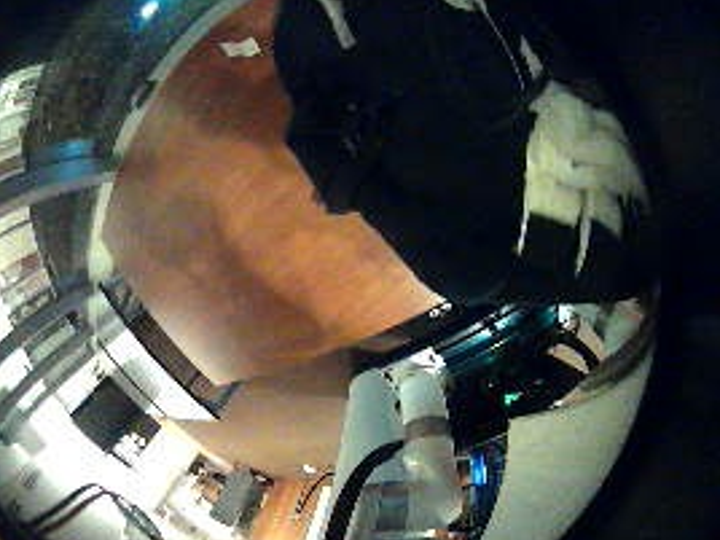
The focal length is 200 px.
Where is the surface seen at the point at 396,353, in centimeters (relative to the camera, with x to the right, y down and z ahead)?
(8.9, 18.7, 44.7)

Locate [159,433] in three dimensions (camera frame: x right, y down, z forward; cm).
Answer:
(-489.7, 442.5, 240.3)

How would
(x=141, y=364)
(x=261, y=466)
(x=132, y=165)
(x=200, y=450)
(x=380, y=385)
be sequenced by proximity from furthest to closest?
(x=200, y=450) → (x=261, y=466) → (x=380, y=385) → (x=141, y=364) → (x=132, y=165)

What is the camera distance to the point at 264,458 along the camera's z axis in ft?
7.902

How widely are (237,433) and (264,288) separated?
3.462 m

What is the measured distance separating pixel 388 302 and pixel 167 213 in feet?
1.414

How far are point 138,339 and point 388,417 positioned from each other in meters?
1.211

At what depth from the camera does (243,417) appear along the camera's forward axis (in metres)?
1.837

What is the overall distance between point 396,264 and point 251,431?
3149 mm

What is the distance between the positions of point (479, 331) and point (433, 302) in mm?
185

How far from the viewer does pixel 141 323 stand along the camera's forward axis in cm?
122.9

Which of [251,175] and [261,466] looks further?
[261,466]

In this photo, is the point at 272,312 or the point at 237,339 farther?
the point at 237,339

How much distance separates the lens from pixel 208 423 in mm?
2099

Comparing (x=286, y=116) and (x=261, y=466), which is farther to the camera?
(x=261, y=466)

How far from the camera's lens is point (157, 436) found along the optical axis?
89.65 inches

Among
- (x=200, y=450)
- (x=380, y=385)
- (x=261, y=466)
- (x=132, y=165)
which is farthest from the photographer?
(x=200, y=450)

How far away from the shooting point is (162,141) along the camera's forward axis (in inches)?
8.10

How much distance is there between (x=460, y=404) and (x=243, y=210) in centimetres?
67.4

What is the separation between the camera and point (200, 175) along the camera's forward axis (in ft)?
0.785

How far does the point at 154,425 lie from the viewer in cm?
233.5

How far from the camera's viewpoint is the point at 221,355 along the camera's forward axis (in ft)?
1.264

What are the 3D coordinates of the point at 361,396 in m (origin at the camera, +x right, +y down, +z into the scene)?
(0.043, 0.722, 1.049)
